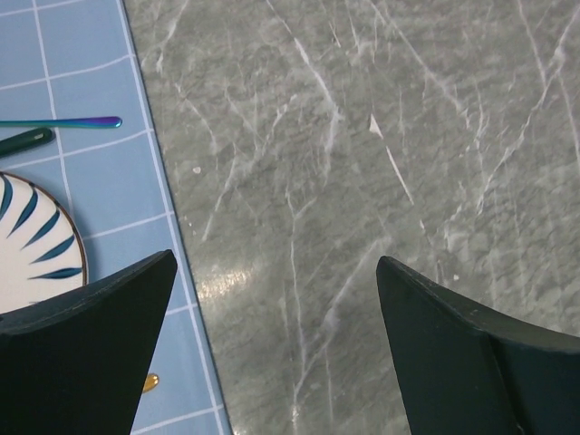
(1) If you faced the camera, which of your ears, left or right, would be nearer to the striped plate at (x=43, y=263)?
Solution: right
(2) Hit the light blue checked placemat at (x=69, y=65) from its left side, as seen in the image: would it move toward the picture's middle?
Solution: yes
(3) If the robot kept only the left half of the image, would the part of the striped plate at (x=43, y=263) still be visible?
Solution: yes
